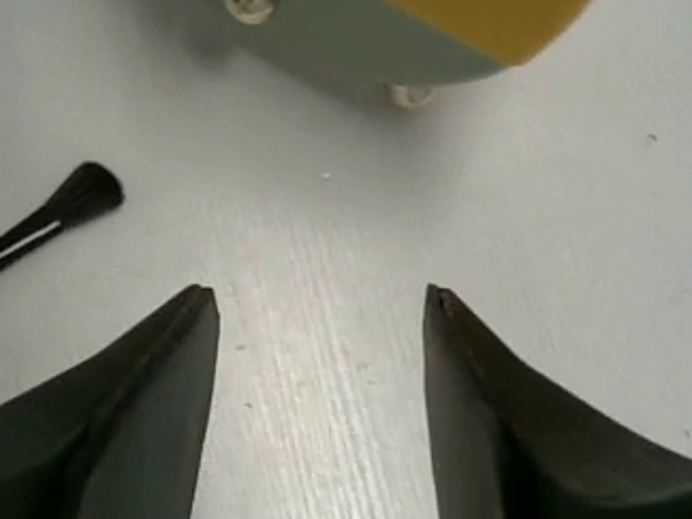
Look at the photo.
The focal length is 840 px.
From the viewpoint of this photo, the grey-green drawer at (x=312, y=45) is 364 mm away.
The vector from the spot at (x=376, y=154) to the grey-green drawer at (x=312, y=45) has a length of 65 mm.
From where the picture was taken, the spot at (x=376, y=154) is about 403 mm away.
The scene depth at the spot at (x=364, y=372) is 371 mm.
The image puts the spot at (x=554, y=137) at a depth of 426 mm.
